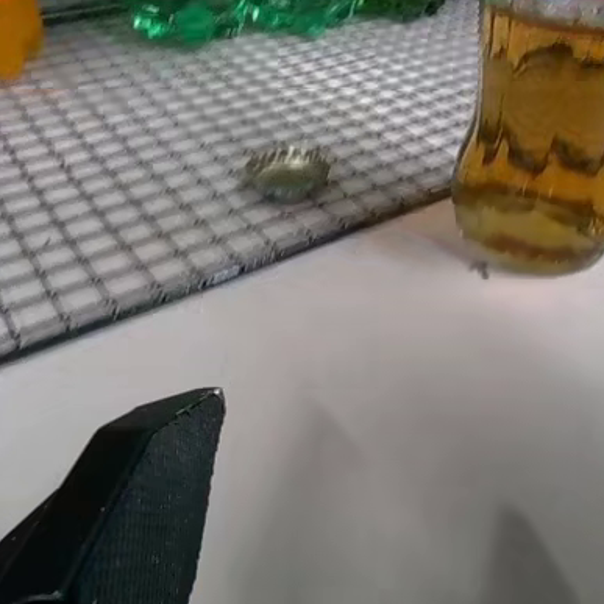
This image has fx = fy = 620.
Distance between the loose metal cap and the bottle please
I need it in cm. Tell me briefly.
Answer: Between the loose metal cap and the bottle, the distance is 9.2cm.
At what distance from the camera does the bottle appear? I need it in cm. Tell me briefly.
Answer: The camera is separated from the bottle by 16.0cm.
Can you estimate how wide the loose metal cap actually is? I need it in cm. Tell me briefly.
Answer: The real width of the loose metal cap is roughly 2.8cm.
